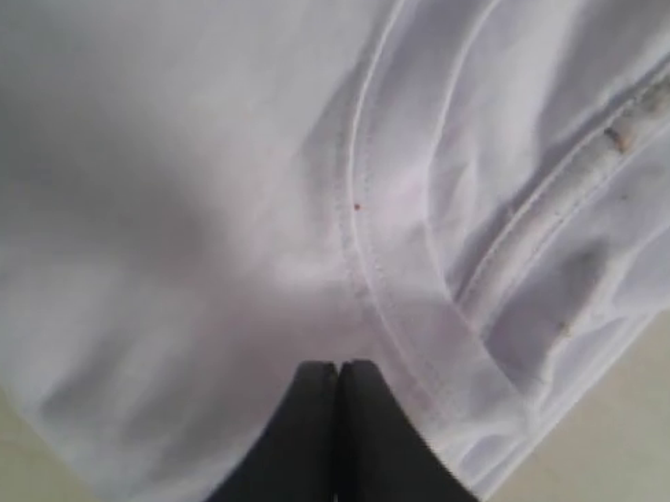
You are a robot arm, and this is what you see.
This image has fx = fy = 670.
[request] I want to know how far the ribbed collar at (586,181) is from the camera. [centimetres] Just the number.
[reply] 15.7
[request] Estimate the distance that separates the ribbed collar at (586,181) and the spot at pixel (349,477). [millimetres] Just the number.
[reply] 98
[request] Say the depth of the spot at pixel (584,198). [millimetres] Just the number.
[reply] 158
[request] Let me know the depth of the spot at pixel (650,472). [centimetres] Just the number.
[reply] 16.5
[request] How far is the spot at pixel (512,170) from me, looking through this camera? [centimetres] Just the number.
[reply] 15.9
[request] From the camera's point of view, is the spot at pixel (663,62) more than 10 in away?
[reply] no
